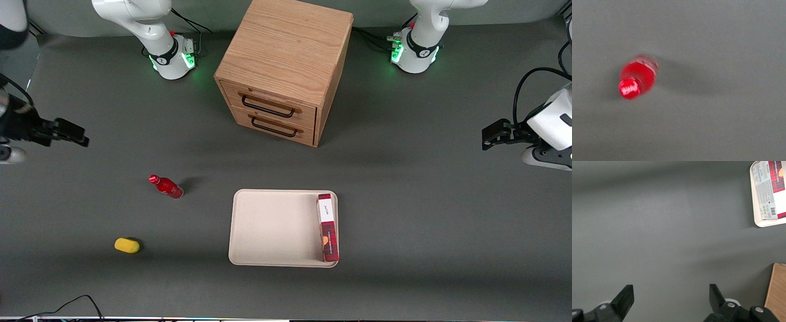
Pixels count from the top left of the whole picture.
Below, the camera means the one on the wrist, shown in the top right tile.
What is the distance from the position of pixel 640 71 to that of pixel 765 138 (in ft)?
0.986

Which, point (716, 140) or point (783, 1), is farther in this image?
point (716, 140)

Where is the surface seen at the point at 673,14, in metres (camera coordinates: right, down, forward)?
(-0.010, -0.116, 0.569)

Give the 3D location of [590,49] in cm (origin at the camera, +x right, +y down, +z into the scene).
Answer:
(-16.2, -5.5, 57.8)

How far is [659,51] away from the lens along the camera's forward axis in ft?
1.903

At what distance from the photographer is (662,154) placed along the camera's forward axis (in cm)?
61.6

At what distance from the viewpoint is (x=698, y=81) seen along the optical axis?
591 millimetres

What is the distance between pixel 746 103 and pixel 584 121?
30.6 centimetres

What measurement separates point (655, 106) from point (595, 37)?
0.167 m

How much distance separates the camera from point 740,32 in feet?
1.888

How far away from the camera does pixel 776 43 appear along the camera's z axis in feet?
1.902

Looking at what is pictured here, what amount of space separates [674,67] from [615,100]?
125 mm

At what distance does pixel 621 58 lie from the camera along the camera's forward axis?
1.908 ft

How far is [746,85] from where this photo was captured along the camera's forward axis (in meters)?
0.593

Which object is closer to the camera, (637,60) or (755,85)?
(637,60)

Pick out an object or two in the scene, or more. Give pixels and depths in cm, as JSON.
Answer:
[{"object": "coke bottle", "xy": [638, 77], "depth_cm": 42.0}]

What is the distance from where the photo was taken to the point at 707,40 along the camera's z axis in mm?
578
